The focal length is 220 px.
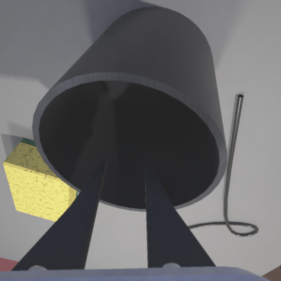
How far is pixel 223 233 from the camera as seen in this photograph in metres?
0.319

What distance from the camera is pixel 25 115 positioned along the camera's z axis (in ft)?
0.741

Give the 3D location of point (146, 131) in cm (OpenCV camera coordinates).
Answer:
(0.5, -0.7, 18.1)

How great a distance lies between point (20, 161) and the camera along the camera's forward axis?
22.8 centimetres

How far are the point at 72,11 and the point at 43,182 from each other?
166 millimetres

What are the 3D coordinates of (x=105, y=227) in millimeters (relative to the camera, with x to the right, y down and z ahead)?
(-61, 151, 378)

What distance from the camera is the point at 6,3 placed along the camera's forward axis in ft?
0.505

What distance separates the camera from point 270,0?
12.6 centimetres

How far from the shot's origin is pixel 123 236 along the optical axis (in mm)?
390

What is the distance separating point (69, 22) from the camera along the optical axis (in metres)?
0.155

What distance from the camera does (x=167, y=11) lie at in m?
0.133

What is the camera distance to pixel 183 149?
15.0 centimetres

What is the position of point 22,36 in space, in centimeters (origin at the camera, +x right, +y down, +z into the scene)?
(-9.0, -7.9, 16.8)
